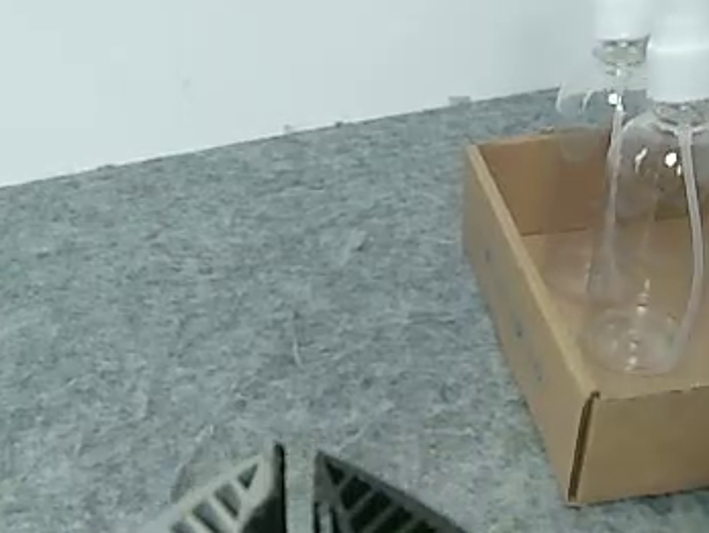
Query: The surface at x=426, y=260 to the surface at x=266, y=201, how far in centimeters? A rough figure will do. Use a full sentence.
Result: From the surface at x=426, y=260 to the surface at x=266, y=201 it is 10 cm.
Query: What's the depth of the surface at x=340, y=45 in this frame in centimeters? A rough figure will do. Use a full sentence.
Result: From the look of it, the surface at x=340, y=45 is 50 cm from the camera.
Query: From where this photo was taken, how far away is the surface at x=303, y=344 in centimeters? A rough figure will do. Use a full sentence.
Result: In camera coordinates, the surface at x=303, y=344 has a depth of 38 cm.
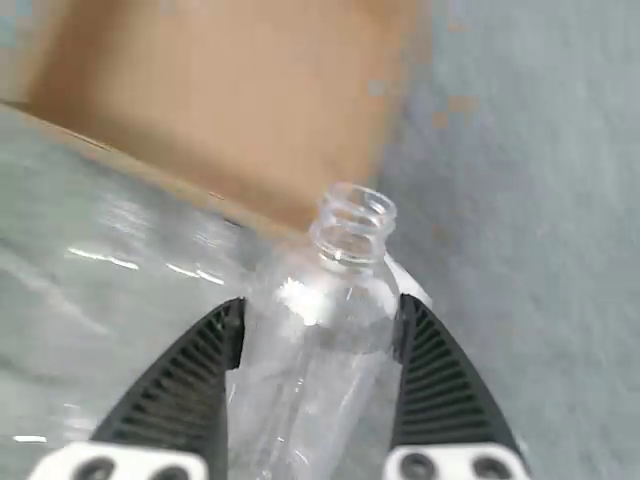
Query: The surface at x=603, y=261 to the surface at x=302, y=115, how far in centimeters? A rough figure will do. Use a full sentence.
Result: From the surface at x=603, y=261 to the surface at x=302, y=115 it is 22 cm.
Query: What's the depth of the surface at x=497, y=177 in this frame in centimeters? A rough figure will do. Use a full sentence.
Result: From the look of it, the surface at x=497, y=177 is 30 cm from the camera.
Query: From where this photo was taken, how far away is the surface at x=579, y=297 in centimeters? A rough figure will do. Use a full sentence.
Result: In camera coordinates, the surface at x=579, y=297 has a depth of 29 cm.
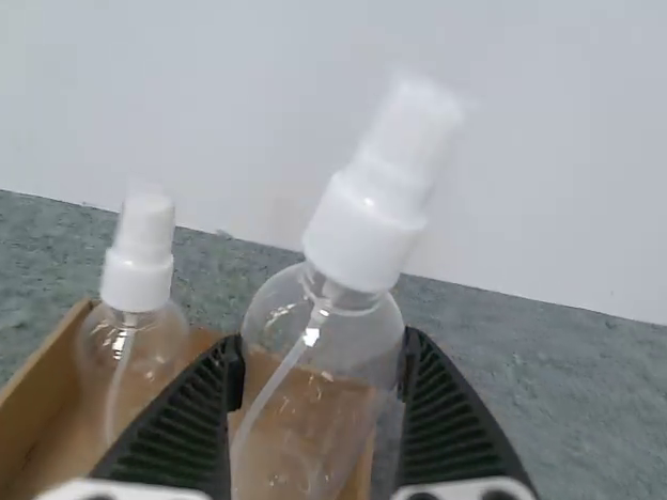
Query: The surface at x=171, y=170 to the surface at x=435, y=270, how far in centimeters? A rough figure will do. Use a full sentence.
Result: From the surface at x=171, y=170 to the surface at x=435, y=270 it is 23 cm.
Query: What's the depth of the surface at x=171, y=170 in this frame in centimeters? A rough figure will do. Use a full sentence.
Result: From the look of it, the surface at x=171, y=170 is 36 cm from the camera.
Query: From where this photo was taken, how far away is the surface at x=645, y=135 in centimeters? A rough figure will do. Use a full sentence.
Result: In camera coordinates, the surface at x=645, y=135 has a depth of 33 cm.
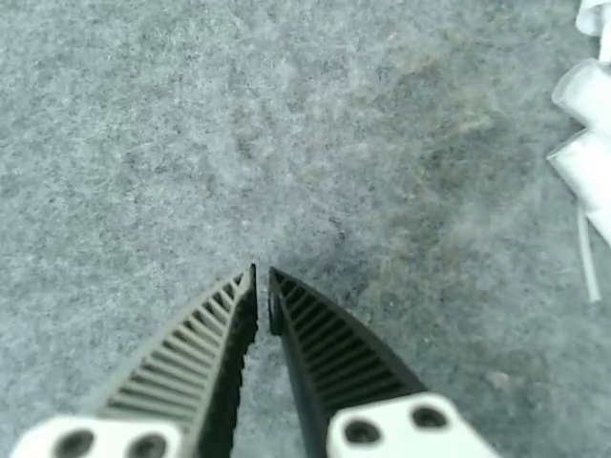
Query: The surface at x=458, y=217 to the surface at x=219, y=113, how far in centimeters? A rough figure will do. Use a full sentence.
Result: From the surface at x=458, y=217 to the surface at x=219, y=113 it is 10 cm.
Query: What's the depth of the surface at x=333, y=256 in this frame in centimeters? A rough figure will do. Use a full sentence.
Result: From the look of it, the surface at x=333, y=256 is 16 cm from the camera.
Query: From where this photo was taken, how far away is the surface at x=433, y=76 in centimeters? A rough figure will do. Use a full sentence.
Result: In camera coordinates, the surface at x=433, y=76 has a depth of 18 cm.
